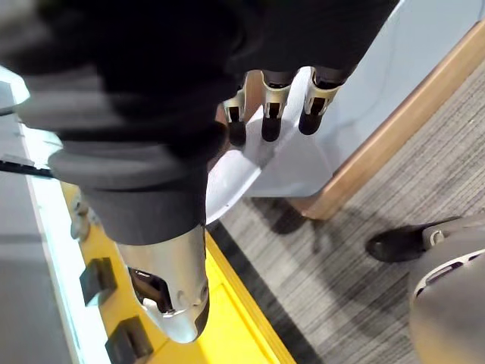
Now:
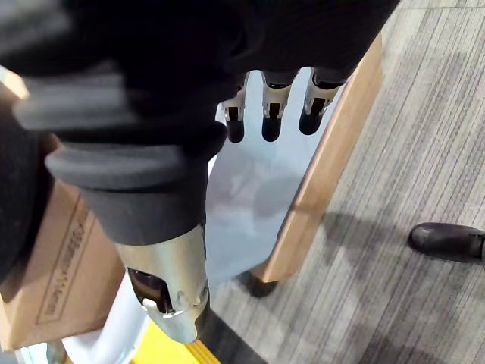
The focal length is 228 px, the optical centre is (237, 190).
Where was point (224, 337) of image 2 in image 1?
[234, 258]
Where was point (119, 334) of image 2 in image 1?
[222, 185]
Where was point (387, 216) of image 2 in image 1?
[445, 191]
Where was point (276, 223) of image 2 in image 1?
[340, 160]
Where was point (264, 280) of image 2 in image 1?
[303, 213]
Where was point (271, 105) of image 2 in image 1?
on the gripper
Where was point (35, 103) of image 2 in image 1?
on the gripper
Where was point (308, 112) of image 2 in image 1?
on the gripper
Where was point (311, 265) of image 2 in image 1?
[343, 217]
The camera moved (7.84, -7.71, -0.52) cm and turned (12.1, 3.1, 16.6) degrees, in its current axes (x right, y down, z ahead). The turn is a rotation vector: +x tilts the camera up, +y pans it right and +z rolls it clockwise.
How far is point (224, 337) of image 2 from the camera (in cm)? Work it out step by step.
Same point in image 1: (234, 258)
Lens distortion: small
Without the rotation = (234, 258) rotated by (-12.1, -3.1, -16.6) degrees = (250, 314)
Shift in x = 250 - 224 = 26 px
Pixels from centre = 250 - 237 = 13 px
Depth = (focal length * move right - pixels from centre * move ahead) / shift = (228 * 7.84 - 13 * (-0.52)) / 26 = (1787.52 - (-6.76)) / 26 = 1794.28 / 26 = 69.0 cm
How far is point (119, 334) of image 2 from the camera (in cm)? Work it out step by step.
Same point in image 1: (222, 185)
Lens distortion: small
Without the rotation = (222, 185) rotated by (-12.1, -3.1, -16.6) degrees = (216, 240)
Shift in x = 216 - 119 = 97 px
Pixels from centre = 216 - 237 = -21 px
Depth = (focal length * move right - pixels from centre * move ahead) / shift = (228 * 7.84 - (-21) * (-0.52)) / 97 = (1787.52 - 10.92) / 97 = 1776.6 / 97 = 18.3 cm
